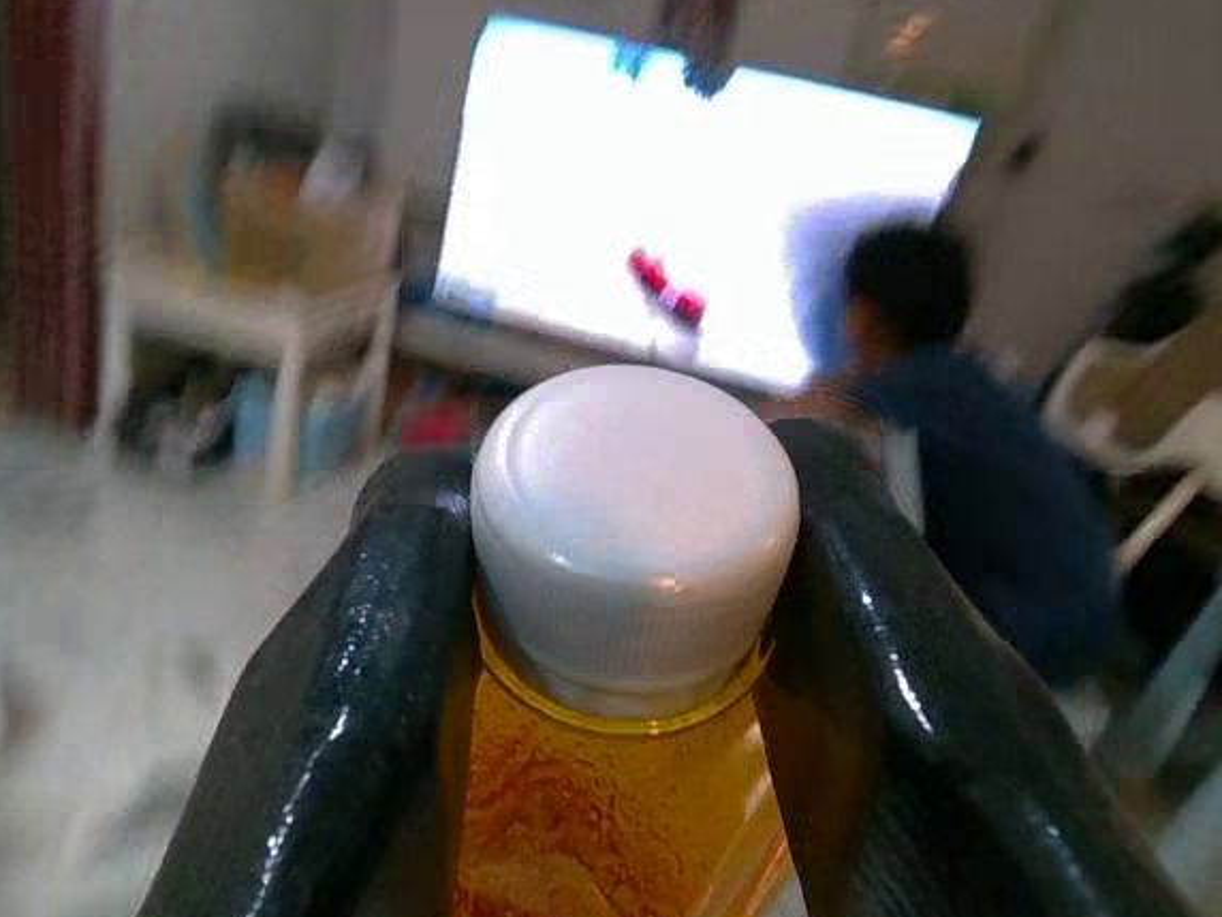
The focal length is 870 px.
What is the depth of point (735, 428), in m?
0.077
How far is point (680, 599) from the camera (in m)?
0.065
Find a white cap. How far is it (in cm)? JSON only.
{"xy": [635, 499], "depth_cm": 7.0}
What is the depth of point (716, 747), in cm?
8.0
